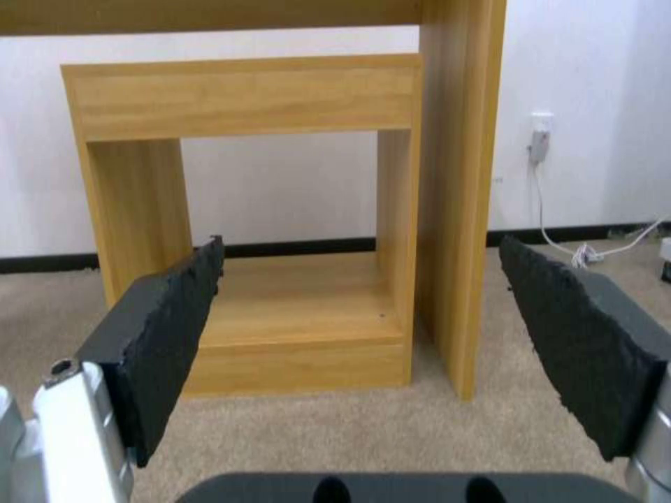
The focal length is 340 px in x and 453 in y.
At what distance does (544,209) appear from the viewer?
1.33 m

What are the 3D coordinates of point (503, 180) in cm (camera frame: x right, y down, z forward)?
(64.3, -20.3, 130.2)

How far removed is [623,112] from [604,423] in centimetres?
157.6

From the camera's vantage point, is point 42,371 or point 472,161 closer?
point 472,161

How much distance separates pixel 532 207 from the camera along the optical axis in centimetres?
133.3

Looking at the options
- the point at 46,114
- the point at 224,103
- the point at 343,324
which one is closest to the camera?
the point at 224,103

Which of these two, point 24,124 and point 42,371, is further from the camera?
point 24,124

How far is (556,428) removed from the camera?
2.036ft

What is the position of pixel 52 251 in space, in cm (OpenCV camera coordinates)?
(-104.4, 0.0, 124.1)

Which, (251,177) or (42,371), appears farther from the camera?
(251,177)

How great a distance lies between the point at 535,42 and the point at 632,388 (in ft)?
4.55

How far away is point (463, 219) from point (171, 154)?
0.74 meters

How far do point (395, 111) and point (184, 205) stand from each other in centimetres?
66.9

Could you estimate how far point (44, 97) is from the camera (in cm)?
112.5

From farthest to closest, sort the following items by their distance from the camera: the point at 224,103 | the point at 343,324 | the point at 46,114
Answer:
the point at 46,114 → the point at 343,324 → the point at 224,103

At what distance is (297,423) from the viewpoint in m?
0.65

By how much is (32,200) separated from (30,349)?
21.31 inches

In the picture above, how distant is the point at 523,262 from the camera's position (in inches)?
4.29

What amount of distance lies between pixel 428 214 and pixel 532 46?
2.461ft

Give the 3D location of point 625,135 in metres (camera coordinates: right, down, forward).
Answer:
(1.083, -0.323, 1.261)

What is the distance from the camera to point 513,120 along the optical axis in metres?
1.24

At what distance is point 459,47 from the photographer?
0.62 m

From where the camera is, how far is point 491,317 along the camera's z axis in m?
0.93
